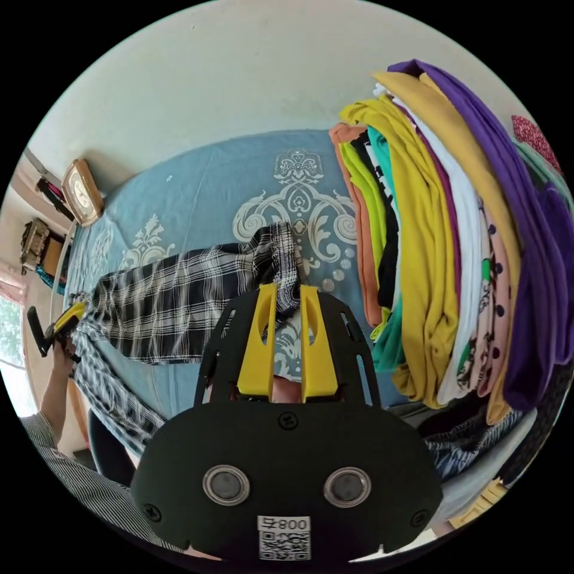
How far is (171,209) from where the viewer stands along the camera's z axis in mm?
331

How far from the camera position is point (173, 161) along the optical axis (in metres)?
0.386

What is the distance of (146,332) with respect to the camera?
26.7 cm

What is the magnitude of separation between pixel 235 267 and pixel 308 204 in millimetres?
173

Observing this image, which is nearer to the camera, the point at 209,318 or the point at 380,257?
the point at 380,257

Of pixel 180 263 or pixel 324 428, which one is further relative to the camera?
pixel 180 263

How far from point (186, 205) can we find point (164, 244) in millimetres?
107

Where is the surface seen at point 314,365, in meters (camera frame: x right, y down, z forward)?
(0.011, 0.032, 0.068)

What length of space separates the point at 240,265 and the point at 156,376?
0.983ft

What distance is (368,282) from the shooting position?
20.6cm

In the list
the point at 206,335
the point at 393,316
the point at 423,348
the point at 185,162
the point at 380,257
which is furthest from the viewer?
the point at 185,162

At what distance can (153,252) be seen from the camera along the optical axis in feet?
1.028

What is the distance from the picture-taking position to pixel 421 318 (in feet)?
0.331

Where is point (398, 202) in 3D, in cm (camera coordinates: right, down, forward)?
(9.2, -7.5, 11.2)

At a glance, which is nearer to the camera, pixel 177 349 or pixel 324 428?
pixel 324 428

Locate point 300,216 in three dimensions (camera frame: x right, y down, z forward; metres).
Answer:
(0.018, -0.132, 0.280)

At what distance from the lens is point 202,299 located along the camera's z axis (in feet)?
0.868

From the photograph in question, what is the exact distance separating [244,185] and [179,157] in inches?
14.52

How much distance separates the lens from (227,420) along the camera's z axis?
4.3 centimetres

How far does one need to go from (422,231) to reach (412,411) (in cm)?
25.8

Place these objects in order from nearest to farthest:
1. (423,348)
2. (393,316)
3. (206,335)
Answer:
(423,348) < (393,316) < (206,335)

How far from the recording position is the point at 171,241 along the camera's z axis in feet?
1.016
